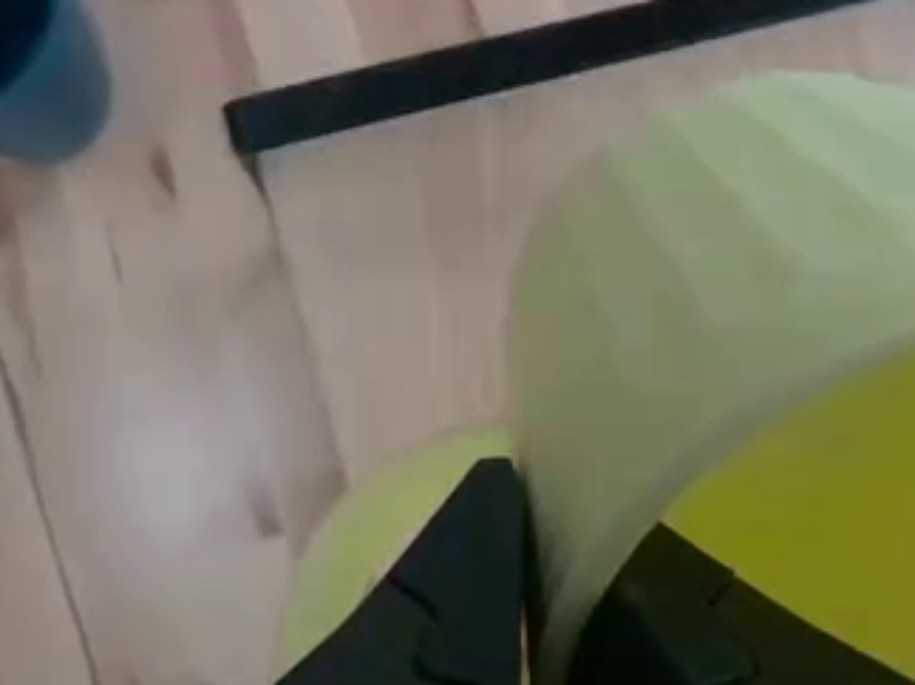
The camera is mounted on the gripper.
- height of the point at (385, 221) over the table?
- Roughly 0.148m
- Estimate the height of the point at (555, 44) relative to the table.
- Roughly 0.180m
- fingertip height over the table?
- Roughly 0.272m
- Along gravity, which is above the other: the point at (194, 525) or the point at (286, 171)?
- The point at (286, 171)
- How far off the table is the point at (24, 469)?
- Roughly 0.000m
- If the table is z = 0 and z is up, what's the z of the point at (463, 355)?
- Roughly 0.149m
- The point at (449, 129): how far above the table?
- Roughly 0.149m
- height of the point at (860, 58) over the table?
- Roughly 0.148m
